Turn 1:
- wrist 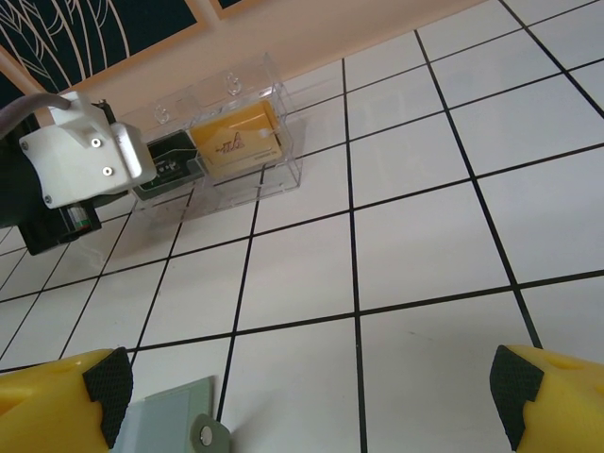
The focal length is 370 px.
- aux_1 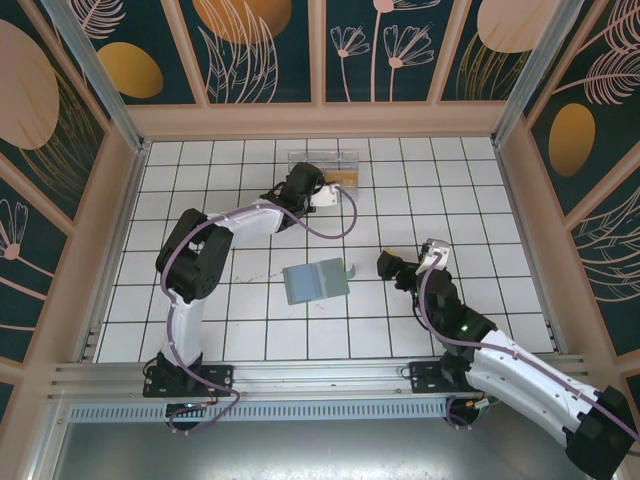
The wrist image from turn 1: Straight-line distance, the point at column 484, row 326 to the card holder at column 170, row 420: 21.7 cm.
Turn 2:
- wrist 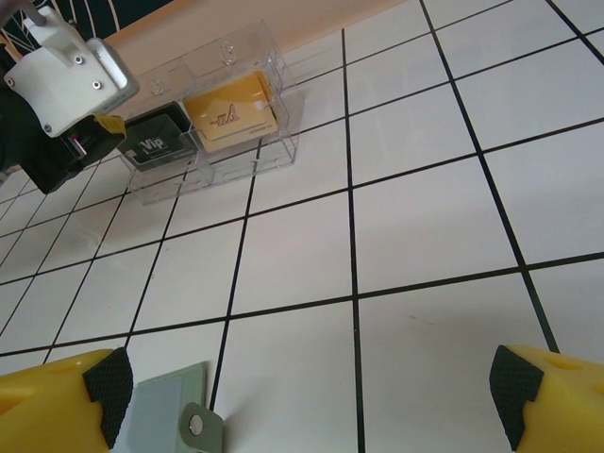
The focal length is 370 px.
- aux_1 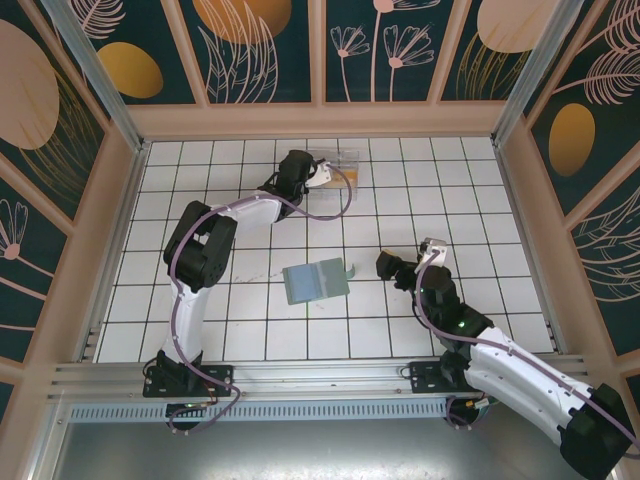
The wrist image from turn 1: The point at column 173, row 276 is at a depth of 36.6 cm.
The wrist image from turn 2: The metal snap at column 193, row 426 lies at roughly 19.6 cm from the camera.
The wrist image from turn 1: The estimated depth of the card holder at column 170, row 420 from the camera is 25.8 cm.
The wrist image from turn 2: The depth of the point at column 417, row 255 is 24.3 cm.
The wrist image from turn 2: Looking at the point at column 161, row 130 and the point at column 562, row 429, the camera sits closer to the point at column 562, row 429.
